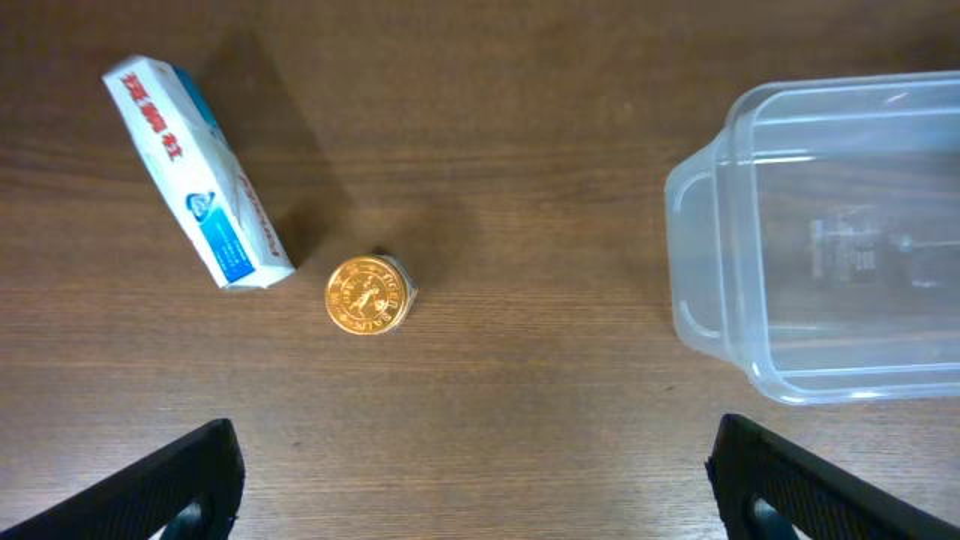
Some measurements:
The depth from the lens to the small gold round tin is 236 mm.
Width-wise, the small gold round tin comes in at 43 mm.
